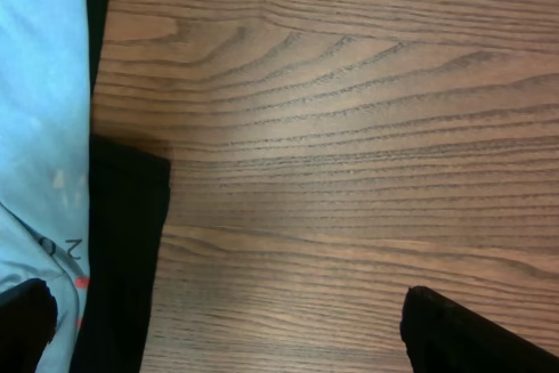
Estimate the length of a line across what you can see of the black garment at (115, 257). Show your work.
True span: about 3.9 cm
Endpoints: (90, 255), (156, 261)
Apparent span = sqrt((156 - 90)^2 + (261 - 255)^2) = 66 px
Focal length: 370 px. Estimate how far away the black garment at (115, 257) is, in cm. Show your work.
Depth = focal length * true span / apparent span = 370 * 3.9 / 66 = 21.9 cm
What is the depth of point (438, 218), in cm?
22.8
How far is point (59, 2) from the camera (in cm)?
20.6
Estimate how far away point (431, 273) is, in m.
0.231
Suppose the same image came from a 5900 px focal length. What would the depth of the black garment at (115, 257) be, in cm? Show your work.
Depth = focal length * true span / apparent span = 5900 * 3.9 / 66 = 348.6 cm
